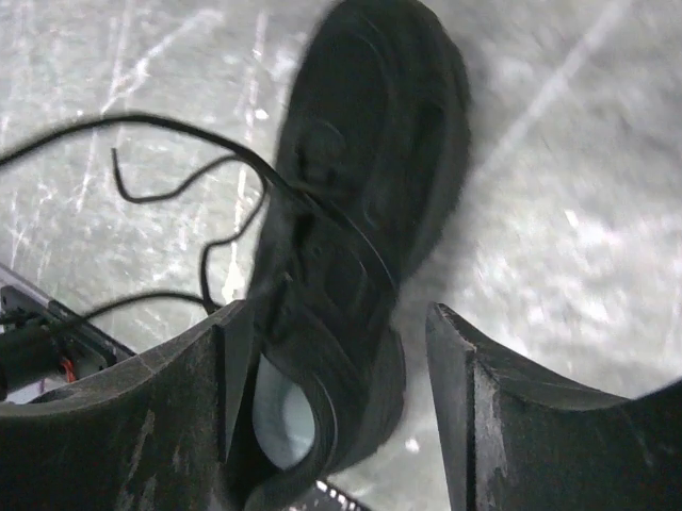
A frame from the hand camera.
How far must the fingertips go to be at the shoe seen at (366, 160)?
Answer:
The gap between the jaw tips and the shoe seen at (366, 160) is about 84 millimeters.
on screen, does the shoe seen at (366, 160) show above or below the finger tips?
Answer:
The shoe seen at (366, 160) appears above the finger tips in the image.
